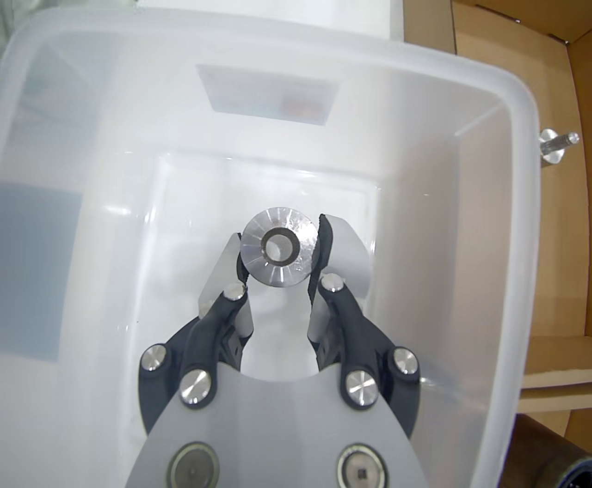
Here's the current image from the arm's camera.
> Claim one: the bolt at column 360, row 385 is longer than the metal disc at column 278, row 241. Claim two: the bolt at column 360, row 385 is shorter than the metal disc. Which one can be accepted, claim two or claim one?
claim two
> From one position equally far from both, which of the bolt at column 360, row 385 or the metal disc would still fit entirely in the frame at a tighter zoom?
the bolt
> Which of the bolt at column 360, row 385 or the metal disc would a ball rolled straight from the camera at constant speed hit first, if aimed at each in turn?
the bolt
